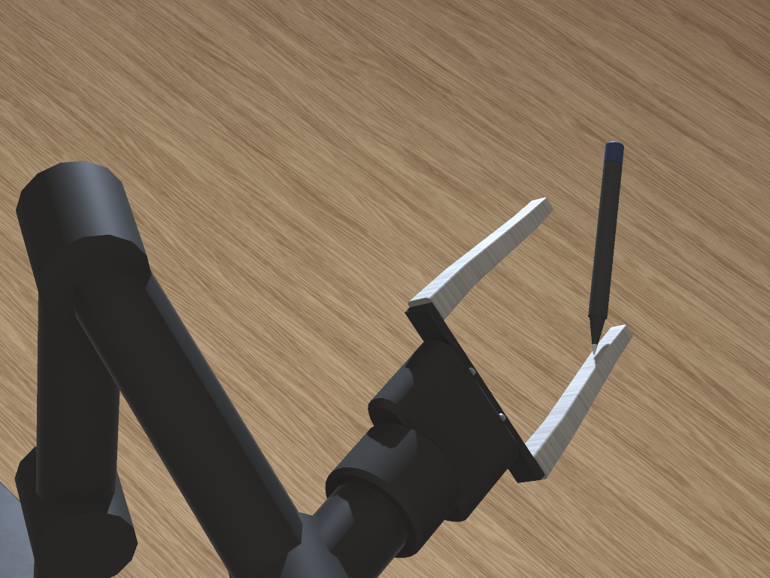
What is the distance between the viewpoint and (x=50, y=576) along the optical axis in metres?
1.43

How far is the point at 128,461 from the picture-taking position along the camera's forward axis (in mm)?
3025

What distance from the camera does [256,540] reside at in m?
1.25

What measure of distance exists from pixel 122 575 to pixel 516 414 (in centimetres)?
62.5

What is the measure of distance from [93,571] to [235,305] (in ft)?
6.14

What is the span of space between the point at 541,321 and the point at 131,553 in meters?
1.96

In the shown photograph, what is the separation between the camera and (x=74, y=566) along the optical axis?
1429 millimetres

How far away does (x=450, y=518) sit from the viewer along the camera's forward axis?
1.34 meters

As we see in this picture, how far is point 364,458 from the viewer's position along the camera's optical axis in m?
1.29

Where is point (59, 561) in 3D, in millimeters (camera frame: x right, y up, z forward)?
(-198, -166, 1423)

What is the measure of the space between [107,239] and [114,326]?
0.05 metres

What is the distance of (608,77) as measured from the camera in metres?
3.89

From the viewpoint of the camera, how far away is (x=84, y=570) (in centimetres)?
143.4

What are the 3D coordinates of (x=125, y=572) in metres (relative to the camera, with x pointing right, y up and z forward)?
(-0.319, -0.348, 2.871)

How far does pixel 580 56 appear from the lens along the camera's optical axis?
3930mm

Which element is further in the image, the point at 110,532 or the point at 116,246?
the point at 110,532

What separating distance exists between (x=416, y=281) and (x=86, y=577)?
6.491ft

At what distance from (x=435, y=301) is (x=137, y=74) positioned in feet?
8.02

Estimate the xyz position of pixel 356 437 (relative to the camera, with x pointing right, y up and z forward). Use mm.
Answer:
(-38, -198, 3115)

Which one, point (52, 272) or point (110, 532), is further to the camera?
point (110, 532)

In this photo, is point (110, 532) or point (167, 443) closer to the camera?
point (167, 443)
